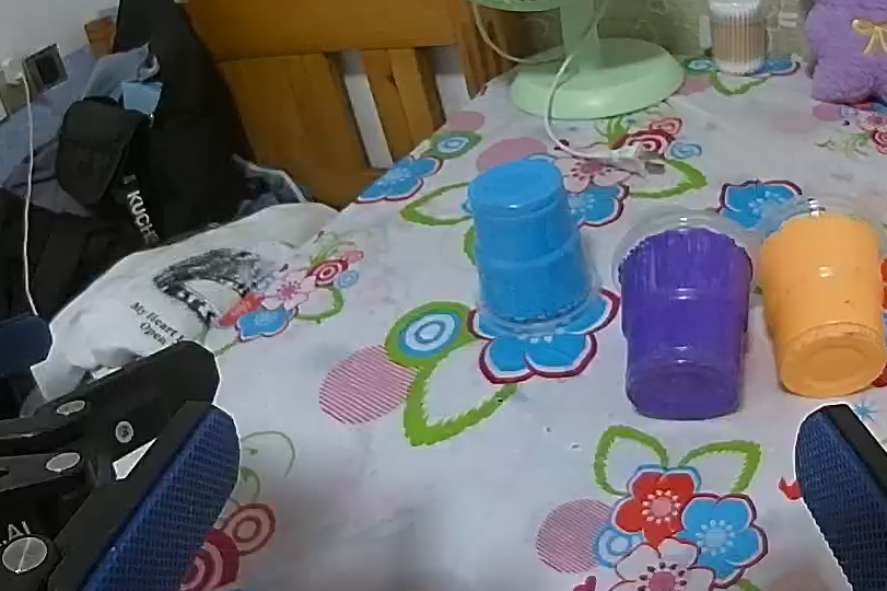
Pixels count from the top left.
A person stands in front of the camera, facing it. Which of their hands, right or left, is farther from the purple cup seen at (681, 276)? right
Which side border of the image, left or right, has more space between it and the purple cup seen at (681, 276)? left
